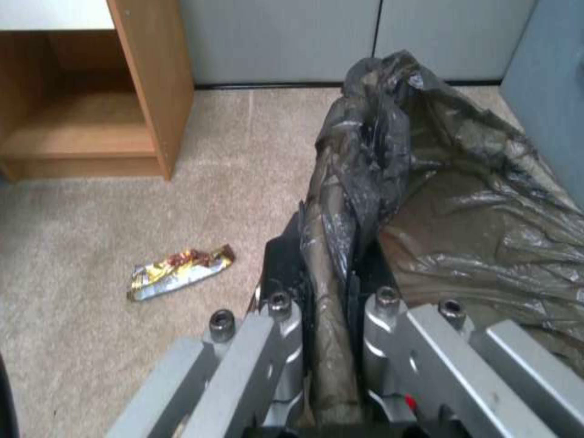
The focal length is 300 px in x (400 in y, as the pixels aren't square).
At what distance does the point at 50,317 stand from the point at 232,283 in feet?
1.127

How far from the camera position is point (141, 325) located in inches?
21.39

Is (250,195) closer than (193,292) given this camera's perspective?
No

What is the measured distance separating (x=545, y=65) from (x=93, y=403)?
3.636 feet

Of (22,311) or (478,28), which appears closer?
(22,311)

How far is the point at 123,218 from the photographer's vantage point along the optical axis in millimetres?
671

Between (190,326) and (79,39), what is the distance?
0.734 metres

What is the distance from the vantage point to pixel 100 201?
2.286 ft

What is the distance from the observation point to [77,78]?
2.759 feet

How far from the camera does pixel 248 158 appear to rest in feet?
2.524

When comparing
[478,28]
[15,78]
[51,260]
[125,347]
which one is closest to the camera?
[125,347]

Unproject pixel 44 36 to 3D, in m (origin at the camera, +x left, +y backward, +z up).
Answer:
(0.689, -0.811, 0.381)

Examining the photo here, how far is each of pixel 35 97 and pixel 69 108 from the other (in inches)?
3.94

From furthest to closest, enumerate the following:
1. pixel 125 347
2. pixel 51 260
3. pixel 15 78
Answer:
pixel 15 78 → pixel 51 260 → pixel 125 347

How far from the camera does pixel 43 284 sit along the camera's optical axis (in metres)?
0.584

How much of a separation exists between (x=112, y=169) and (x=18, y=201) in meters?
0.220

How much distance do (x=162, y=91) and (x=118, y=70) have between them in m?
0.298

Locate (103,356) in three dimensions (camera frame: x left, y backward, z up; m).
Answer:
(0.333, -0.514, -0.182)

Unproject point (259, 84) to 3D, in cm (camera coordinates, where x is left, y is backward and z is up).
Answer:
(10.3, -92.8, 31.6)

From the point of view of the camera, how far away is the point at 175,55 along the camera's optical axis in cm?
76.0

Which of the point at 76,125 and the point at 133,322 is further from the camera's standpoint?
the point at 76,125

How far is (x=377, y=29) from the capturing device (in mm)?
828

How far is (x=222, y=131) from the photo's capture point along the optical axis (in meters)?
0.828
